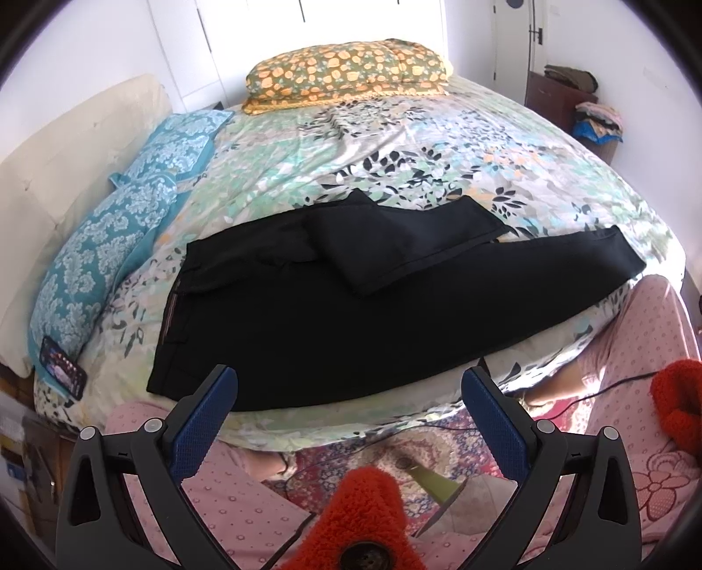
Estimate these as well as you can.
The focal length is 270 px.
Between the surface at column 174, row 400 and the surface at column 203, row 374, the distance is 0.07 metres.
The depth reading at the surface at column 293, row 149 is 0.76 metres.
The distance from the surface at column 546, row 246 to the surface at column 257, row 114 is 1.36 metres.
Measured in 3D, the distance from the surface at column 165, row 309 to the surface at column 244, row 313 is 0.19 metres.
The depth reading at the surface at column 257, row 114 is 1.11 metres.
